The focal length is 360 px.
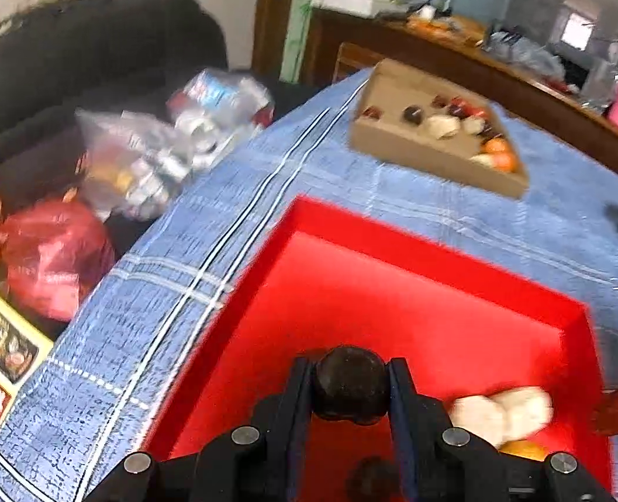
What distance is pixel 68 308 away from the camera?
0.474 metres

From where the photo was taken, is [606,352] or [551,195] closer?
[606,352]

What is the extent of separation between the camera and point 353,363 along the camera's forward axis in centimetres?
9.9

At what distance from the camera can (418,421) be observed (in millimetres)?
73

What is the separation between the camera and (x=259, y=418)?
0.263 feet

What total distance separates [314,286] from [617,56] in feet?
3.588

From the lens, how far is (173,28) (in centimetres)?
87.4

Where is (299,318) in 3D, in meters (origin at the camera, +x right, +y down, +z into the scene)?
(-0.006, 0.039, 0.204)

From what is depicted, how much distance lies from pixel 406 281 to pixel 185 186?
0.575 meters

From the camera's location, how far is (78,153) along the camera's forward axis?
0.731 meters

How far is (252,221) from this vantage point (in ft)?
0.851

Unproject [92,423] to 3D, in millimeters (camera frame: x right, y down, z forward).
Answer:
(-106, 79, 134)

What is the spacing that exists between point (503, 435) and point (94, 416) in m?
0.202

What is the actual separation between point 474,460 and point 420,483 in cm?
1.2

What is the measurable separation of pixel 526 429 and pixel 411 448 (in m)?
0.133

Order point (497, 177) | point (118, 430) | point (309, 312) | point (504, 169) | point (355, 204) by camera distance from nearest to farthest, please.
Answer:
point (118, 430) < point (309, 312) < point (355, 204) < point (497, 177) < point (504, 169)

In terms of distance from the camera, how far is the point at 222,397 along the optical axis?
162 millimetres

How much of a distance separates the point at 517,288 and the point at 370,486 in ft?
0.564

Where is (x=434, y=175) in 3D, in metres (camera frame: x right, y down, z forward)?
(0.127, -0.080, 0.347)

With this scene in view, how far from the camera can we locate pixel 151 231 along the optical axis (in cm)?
23.9

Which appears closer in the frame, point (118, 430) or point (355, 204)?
point (118, 430)

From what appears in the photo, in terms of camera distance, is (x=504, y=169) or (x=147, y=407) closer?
(x=147, y=407)

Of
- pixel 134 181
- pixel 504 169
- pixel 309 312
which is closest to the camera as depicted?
pixel 309 312
